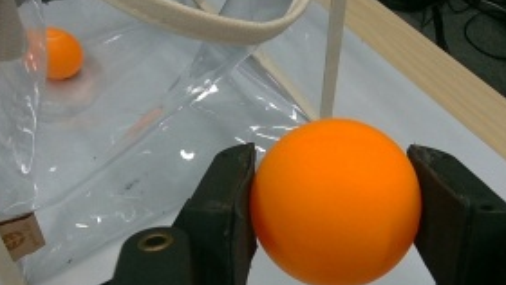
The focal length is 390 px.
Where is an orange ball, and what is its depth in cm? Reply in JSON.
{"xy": [64, 49], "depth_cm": 31.0}
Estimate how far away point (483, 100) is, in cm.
41.7
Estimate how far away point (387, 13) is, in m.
0.487
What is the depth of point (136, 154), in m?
0.299
